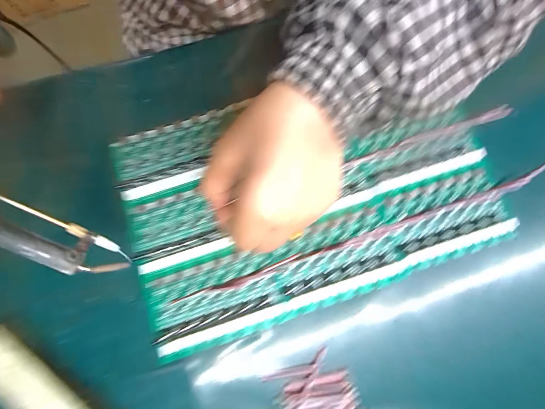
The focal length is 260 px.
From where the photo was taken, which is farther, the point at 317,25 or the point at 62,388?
the point at 62,388

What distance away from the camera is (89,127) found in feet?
0.724

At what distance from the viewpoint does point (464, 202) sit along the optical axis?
8.55 inches

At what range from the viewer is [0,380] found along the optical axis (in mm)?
178

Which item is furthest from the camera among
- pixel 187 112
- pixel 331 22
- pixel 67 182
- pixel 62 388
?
pixel 187 112

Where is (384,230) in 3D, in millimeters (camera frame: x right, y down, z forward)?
(95, 22, 216)

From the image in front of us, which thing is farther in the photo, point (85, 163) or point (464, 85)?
point (85, 163)

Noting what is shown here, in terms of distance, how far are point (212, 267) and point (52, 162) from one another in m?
0.155

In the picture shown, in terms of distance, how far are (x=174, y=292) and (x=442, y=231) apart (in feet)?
0.740

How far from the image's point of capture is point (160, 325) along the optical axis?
0.201 metres

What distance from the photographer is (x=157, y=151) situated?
22.7 cm

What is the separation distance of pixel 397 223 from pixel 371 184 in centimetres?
4.0

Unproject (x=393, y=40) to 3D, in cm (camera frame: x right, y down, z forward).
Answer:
(6.8, -9.2, 14.4)

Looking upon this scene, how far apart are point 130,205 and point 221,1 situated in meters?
0.188

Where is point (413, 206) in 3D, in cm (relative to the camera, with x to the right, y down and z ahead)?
(12.1, 0.2, 22.0)

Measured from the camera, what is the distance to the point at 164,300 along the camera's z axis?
205 millimetres

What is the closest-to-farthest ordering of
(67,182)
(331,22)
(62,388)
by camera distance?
(331,22) → (62,388) → (67,182)

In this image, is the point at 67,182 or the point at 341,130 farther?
the point at 67,182

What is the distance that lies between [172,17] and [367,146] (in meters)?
0.224

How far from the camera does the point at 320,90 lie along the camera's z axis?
0.142 meters

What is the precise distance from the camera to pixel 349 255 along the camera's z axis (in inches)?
8.38

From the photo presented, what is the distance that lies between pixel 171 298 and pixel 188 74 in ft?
0.673

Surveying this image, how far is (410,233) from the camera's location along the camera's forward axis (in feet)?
0.711
